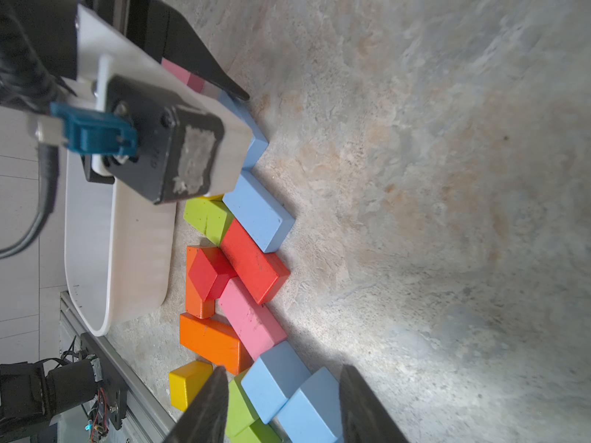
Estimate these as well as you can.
[INFO] pixel (161, 324) camera depth (meters): 0.294
[INFO] 3D distance between pixel (5, 403) and pixel (123, 349) (meters): 0.147
[INFO] pixel (14, 390) depth estimate (meters): 0.315
[INFO] pixel (221, 203) depth (meters): 0.217
[INFO] camera range to pixel (396, 312) (meters): 0.139
[INFO] pixel (47, 327) vs pixel (5, 403) nearer camera: pixel (5, 403)
